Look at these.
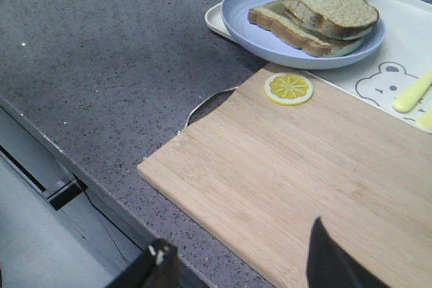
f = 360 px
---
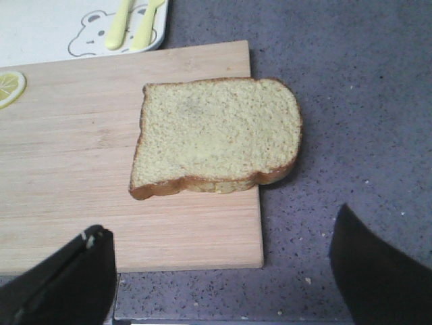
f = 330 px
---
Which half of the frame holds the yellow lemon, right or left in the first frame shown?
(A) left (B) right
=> (B) right
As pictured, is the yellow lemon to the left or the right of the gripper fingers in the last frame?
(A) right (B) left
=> (B) left
